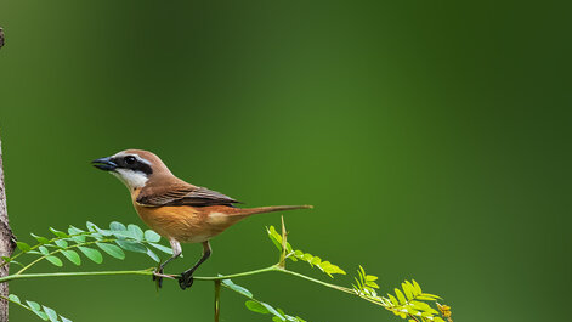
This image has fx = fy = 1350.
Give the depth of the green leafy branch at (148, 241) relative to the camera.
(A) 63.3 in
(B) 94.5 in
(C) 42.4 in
C
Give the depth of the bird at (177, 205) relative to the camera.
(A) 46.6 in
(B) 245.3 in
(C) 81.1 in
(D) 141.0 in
A
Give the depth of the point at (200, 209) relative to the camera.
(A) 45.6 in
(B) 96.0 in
A
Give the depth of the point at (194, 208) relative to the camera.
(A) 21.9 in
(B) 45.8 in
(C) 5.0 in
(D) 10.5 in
B
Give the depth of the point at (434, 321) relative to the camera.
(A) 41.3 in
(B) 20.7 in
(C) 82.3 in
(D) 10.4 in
A
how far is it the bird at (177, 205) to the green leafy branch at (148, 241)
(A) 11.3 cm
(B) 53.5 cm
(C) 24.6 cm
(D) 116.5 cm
A
